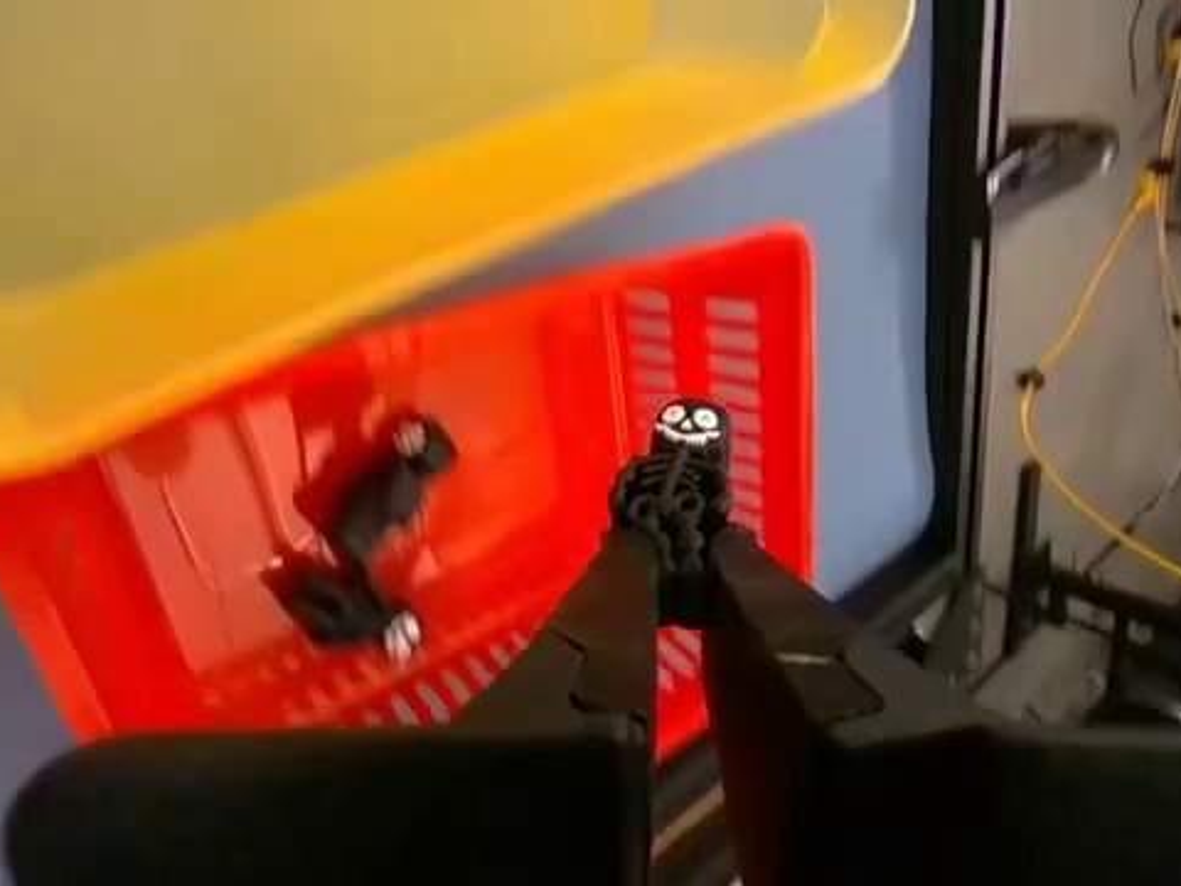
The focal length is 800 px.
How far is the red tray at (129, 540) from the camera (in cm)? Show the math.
Real size ≈ 15.1 cm
Opposite edges: (42, 668), (810, 363)
Apparent size = √((810 − 42)² + (668 − 363)²) = 826 px
Distance from the camera = focal length × real size ÷ apparent size = 800 × 15.1 ÷ 826 = 14.6 cm
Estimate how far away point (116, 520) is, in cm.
15.1
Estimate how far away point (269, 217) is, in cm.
15.4
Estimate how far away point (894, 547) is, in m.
0.339
